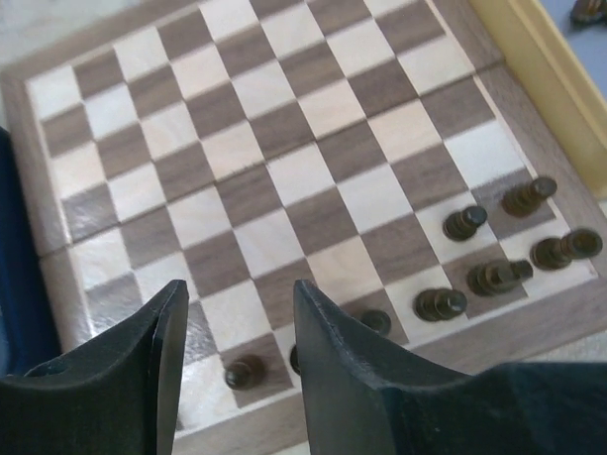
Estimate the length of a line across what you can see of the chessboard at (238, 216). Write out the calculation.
True span ≈ 28.4 cm
Opposite edges: (47, 288), (532, 107)
Span in the image = √((532 − 47)² + (288 − 107)²) = 518 px
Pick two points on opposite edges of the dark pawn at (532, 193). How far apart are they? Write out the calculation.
True span ≈ 2.6 cm
Opposite edges: (506, 210), (555, 180)
Span in the image = √((555 − 506)² + (210 − 180)²) = 57 px
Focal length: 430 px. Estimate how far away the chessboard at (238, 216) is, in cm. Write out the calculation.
Depth = focal length × true span ÷ span in the image = 430 × 28.4 ÷ 518 = 23.6 cm
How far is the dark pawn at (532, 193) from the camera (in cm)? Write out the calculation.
Depth = focal length × true span ÷ span in the image = 430 × 2.6 ÷ 57 = 19.6 cm
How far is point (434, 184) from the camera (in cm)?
22.5
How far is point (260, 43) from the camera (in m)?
0.261
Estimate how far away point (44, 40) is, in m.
0.322
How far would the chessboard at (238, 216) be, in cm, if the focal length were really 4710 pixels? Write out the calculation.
Depth = focal length × true span ÷ span in the image = 4710 × 28.4 ÷ 518 = 258.2 cm
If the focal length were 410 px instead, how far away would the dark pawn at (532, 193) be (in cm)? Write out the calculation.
Depth = focal length × true span ÷ span in the image = 410 × 2.6 ÷ 57 = 18.7 cm
